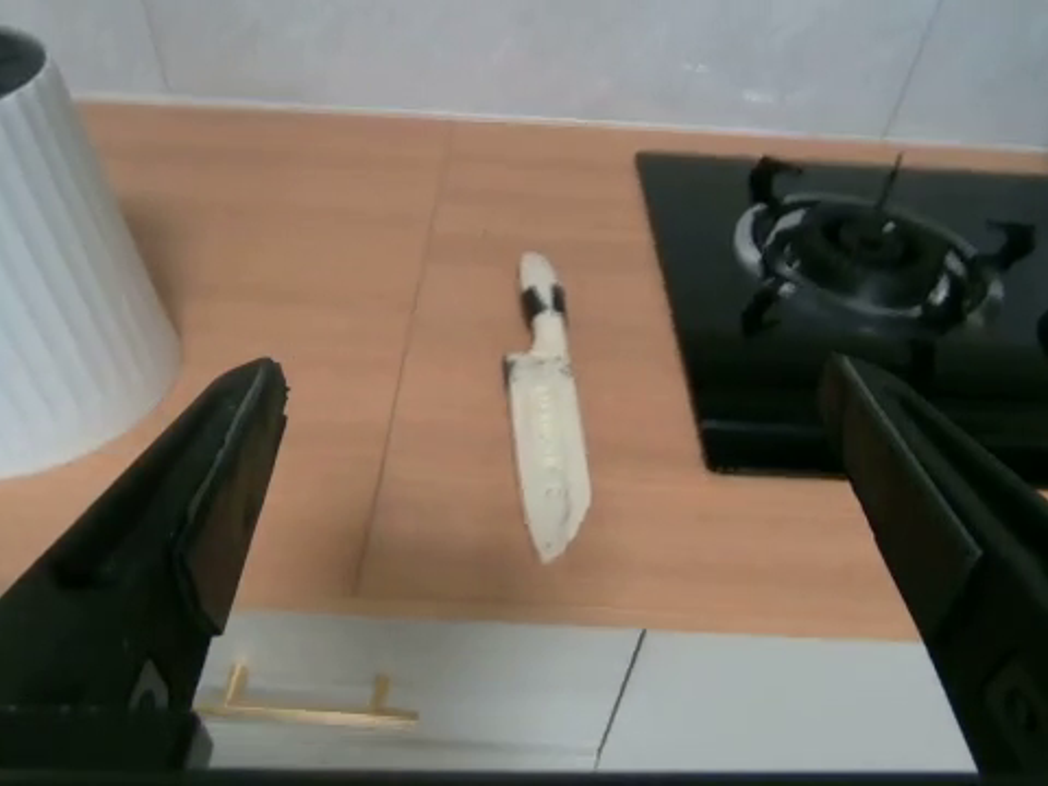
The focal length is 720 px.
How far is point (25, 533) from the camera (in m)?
0.385
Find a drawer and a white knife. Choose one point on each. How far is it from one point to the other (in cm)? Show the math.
Drawer: pixel (474, 664), depth ≈ 40.9 cm
White knife: pixel (553, 468), depth ≈ 42.3 cm
Offset in the image plane ≈ 12.0 cm
Depth offset = 42.3 - 40.9 = 1.4 cm
Straight-line distance = √(offset in the image plane² + depth offset²) = √(12.0² + 1.4²) = 12.1 cm
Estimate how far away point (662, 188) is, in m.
0.677
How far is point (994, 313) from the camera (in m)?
0.566
